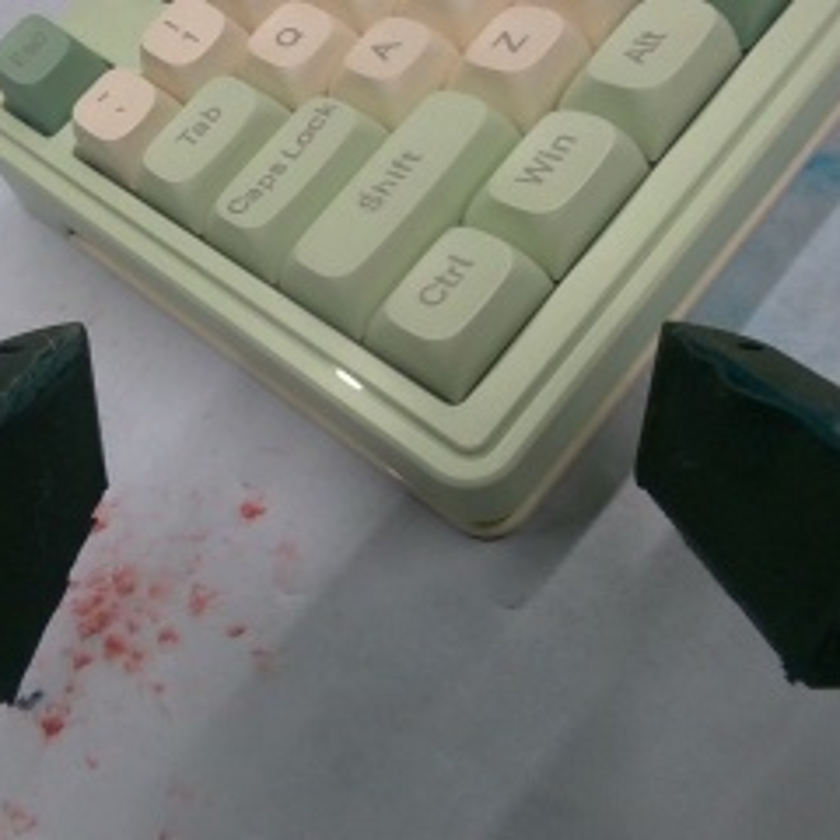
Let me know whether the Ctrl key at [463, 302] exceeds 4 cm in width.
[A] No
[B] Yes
[A] No
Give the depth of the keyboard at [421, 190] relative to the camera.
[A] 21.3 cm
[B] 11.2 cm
[B] 11.2 cm
